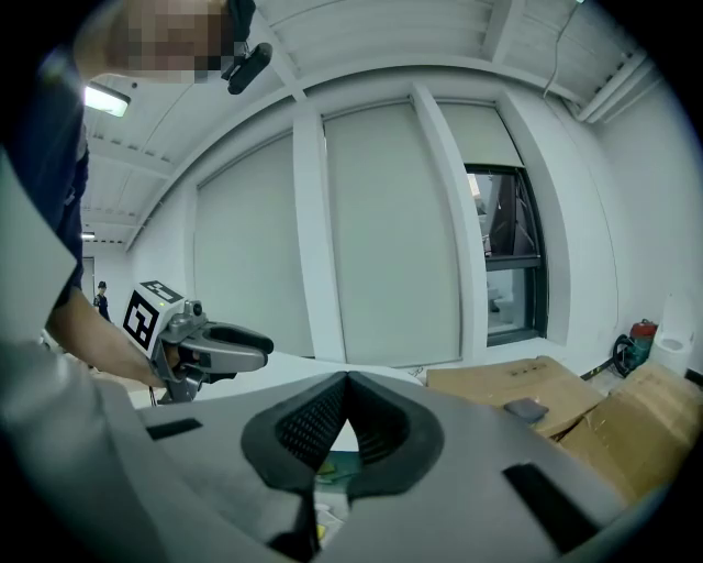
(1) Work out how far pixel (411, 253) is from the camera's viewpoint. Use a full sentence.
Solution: Relative to the camera, pixel (411, 253) sits at a depth of 104.0 centimeters.
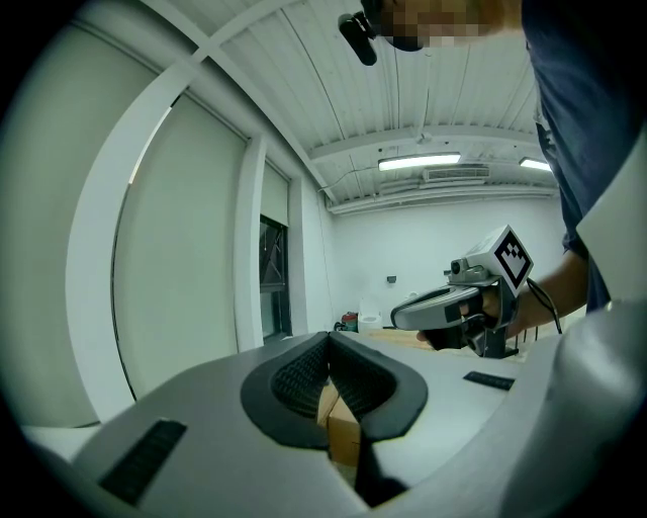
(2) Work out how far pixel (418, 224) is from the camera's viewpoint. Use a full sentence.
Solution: Relative to the camera, pixel (418, 224) sits at a depth of 280.2 centimeters.
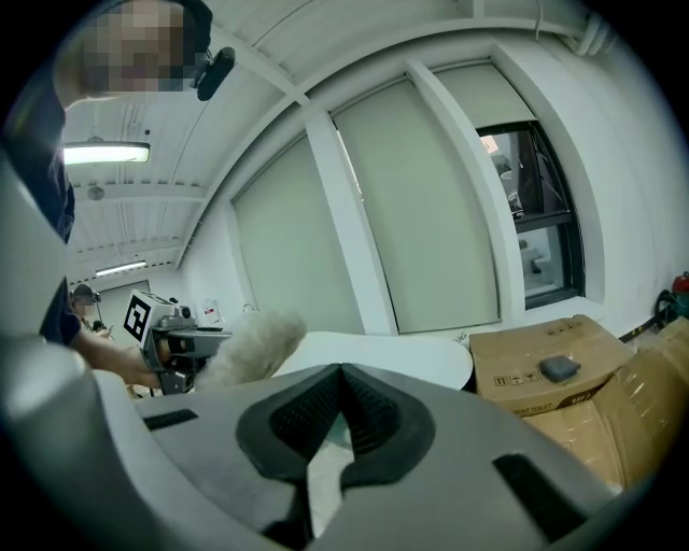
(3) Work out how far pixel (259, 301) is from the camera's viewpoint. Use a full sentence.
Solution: Relative to the camera, pixel (259, 301) sits at a depth of 196.3 centimeters.
